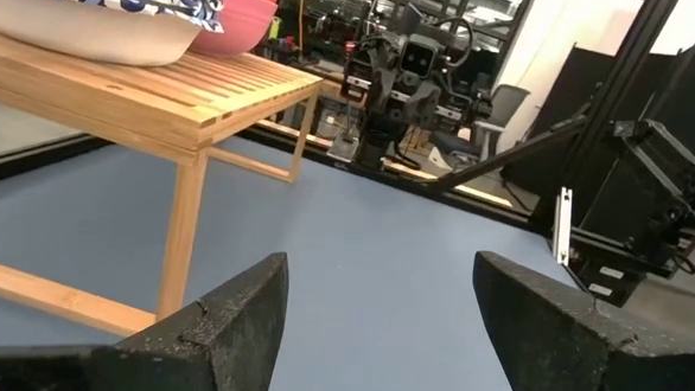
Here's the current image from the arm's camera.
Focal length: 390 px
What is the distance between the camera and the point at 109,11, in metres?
About 0.220 metres from the camera.
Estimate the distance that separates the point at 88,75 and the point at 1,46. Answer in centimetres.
Just about 4.9 centimetres.
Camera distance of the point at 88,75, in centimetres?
The camera is 21.7 centimetres from the point at 88,75.
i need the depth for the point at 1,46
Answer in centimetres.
Estimated at 21.5 centimetres.
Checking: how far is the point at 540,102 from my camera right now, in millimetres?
Close to 3447 millimetres.
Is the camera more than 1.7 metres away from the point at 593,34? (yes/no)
yes
